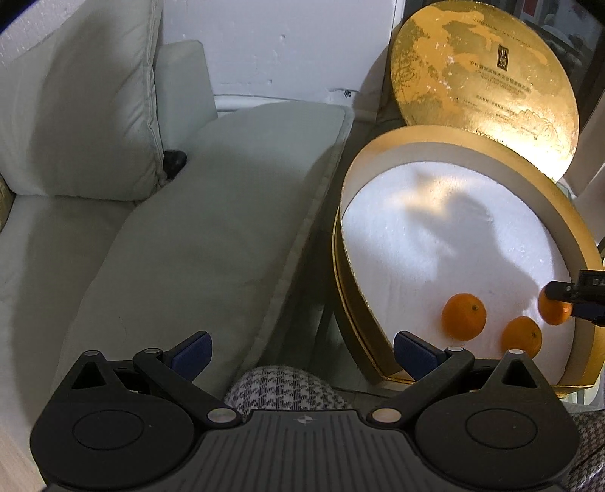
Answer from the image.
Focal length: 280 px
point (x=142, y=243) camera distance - 30.2 cm.
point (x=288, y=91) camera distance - 44.9 cm.
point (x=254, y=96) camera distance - 47.1 cm.
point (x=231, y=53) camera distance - 39.2 cm.
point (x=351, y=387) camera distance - 24.0 cm.
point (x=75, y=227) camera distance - 38.6 cm.
